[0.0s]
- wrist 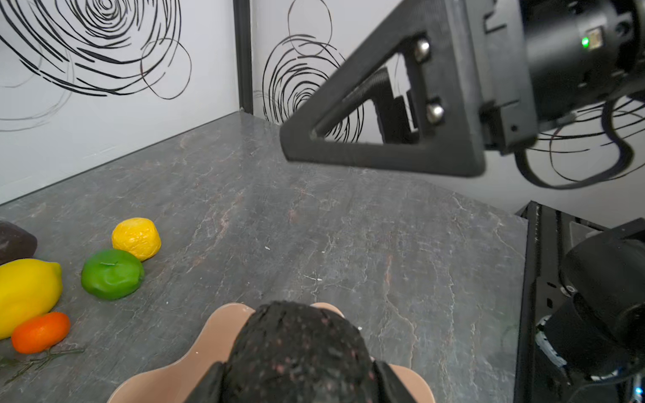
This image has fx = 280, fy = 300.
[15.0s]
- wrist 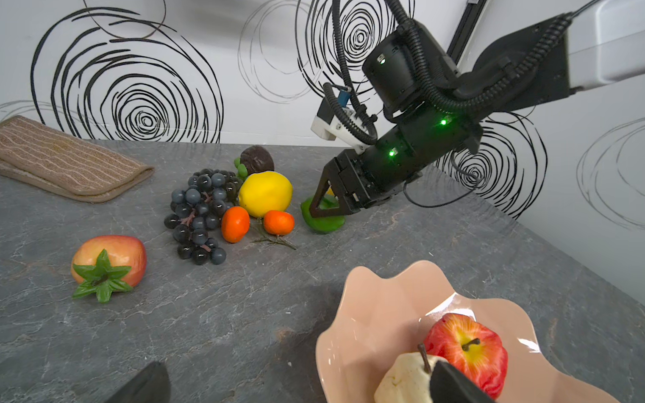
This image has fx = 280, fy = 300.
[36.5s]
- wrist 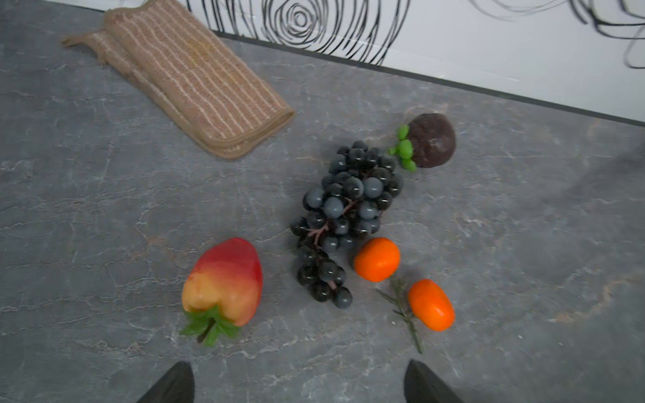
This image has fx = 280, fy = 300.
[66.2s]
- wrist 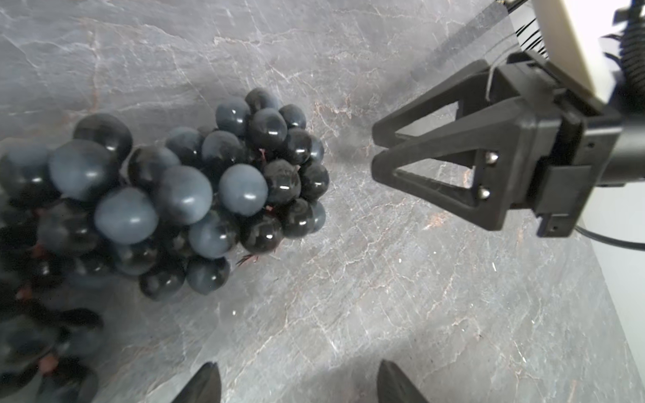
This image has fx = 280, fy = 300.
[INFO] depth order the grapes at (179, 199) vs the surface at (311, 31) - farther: The surface at (311, 31)
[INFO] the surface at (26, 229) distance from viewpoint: 9.0 cm
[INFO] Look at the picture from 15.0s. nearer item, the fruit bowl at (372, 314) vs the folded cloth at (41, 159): The fruit bowl
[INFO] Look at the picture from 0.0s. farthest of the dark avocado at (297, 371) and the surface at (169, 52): The surface at (169, 52)
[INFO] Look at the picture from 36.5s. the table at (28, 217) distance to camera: 22.7 cm
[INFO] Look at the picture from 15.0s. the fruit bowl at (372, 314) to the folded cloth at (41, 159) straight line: 48.9 cm
